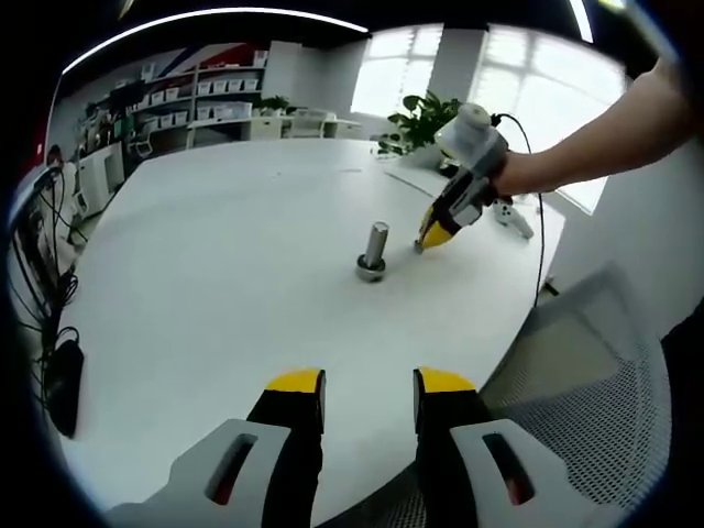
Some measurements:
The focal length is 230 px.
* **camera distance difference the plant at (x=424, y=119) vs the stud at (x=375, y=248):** 0.562 meters.
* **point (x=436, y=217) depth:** 0.331 meters.
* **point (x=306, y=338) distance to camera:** 0.202 meters.
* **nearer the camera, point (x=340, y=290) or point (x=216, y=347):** Point (x=216, y=347).
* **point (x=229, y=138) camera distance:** 3.364 meters.
